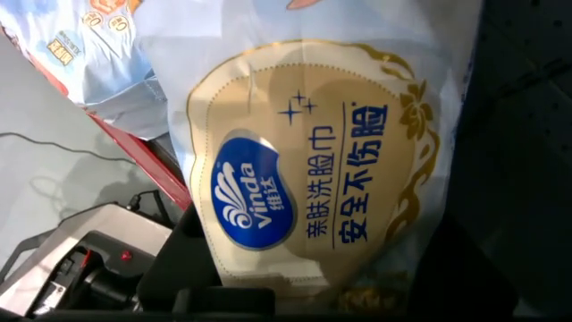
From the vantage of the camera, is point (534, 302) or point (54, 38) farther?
point (534, 302)

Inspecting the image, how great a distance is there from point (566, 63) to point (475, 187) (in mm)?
127

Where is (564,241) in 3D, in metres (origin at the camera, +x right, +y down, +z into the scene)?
(0.286, 0.081, 0.295)

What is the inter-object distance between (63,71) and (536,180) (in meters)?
0.413

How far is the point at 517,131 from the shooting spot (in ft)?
0.998

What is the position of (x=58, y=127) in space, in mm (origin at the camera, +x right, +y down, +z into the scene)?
(-827, -128, 1091)

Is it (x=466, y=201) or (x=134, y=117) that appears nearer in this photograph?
(x=134, y=117)

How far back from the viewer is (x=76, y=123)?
1095 millimetres

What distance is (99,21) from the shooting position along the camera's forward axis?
0.529 ft

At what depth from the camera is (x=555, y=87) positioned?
264 mm

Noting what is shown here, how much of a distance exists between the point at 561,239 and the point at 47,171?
1.385m

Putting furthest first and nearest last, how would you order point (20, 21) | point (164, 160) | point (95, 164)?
point (95, 164) > point (164, 160) > point (20, 21)

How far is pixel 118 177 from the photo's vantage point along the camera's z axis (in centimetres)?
108.9

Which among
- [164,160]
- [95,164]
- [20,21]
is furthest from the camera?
[95,164]

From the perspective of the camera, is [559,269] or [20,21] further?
[559,269]

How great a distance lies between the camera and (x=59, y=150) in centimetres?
108.6

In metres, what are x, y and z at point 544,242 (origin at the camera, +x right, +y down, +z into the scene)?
(0.265, 0.081, 0.294)

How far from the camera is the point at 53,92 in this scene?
1.100 metres

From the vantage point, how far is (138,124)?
218 millimetres

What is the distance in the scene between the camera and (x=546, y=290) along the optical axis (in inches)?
11.26

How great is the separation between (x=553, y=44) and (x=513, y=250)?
0.192m

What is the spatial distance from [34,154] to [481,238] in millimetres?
1365

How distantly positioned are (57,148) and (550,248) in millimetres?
1361
